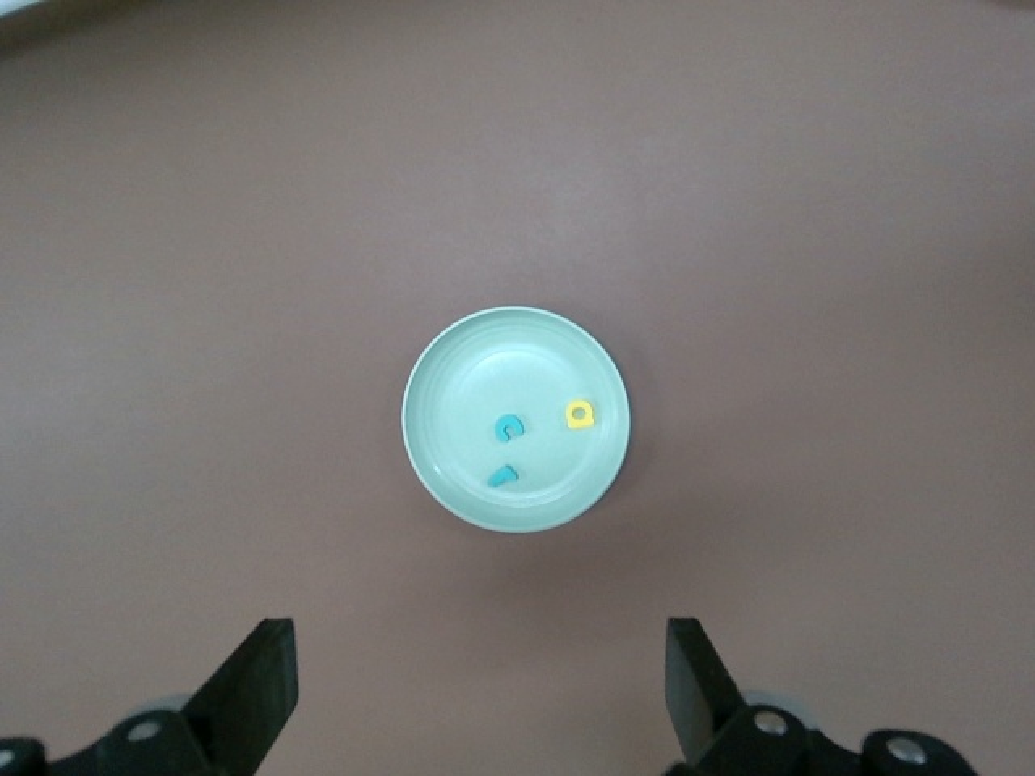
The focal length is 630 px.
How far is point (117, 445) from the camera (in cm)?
59.8
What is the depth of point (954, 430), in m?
0.54
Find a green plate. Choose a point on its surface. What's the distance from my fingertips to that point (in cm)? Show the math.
Where the fingertips would meet: at (483, 631), depth ≈ 16.4 cm
Green plate: at (494, 445), depth ≈ 56.3 cm
Forward = object depth − fingertip depth = 56.3 − 16.4 = 39.9 cm
Right of the fingertips ≈ -1.5 cm
Down from the fingertips ≈ -1.7 cm
Straight-line distance = √(forward² + right² + down²) = √(39.9² + (-1.5)² + (-1.7)²) = 40.0 cm
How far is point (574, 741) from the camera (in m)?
0.60
